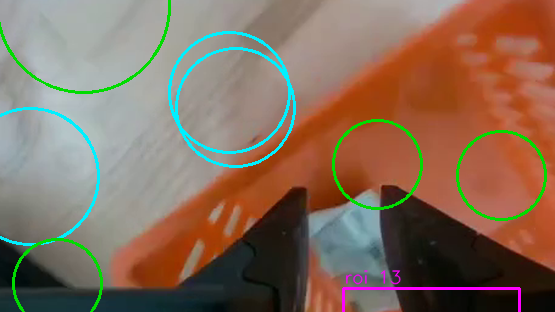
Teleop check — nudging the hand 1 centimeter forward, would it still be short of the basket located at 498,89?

Yes.

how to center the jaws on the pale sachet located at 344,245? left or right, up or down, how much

0.3 centimeters right, 2.5 centimeters down.

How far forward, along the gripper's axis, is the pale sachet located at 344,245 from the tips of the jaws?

1.2 centimeters.

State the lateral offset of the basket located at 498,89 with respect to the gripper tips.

5.5 centimeters right.

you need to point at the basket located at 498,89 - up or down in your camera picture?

Up.

